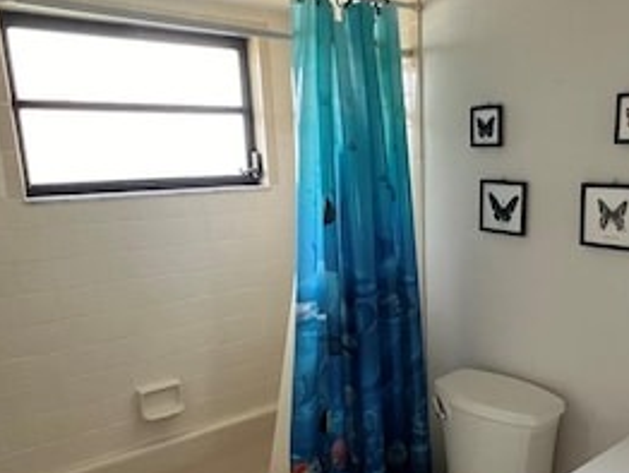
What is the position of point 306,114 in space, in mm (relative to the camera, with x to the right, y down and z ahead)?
(2, -370, 2006)

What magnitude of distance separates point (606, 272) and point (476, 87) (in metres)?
0.73

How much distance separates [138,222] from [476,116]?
1.36 m

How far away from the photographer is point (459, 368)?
2131mm

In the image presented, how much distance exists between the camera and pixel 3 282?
7.78 feet

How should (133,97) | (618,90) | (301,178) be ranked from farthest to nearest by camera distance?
(133,97), (301,178), (618,90)

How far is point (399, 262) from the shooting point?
2.14 m

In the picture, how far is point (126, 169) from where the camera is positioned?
2.62 metres

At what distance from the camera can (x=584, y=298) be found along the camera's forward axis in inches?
65.5

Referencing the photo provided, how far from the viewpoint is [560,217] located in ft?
5.63

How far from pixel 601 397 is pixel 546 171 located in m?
0.68

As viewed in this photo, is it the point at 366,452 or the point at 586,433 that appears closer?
the point at 586,433

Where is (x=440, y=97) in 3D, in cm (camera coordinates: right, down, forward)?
(45, -47, 210)

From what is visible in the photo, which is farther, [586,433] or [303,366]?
[303,366]

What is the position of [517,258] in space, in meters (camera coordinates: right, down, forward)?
(0.65, 0.07, 1.87)

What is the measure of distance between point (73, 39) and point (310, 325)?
138 centimetres

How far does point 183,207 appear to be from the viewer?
265 centimetres

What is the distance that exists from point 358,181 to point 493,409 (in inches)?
32.9

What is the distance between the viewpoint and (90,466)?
2.49 m

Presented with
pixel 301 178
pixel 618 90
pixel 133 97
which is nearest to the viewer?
pixel 618 90

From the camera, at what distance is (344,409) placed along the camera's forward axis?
207 centimetres

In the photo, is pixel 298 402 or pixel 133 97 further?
pixel 133 97

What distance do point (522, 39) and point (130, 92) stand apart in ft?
5.01
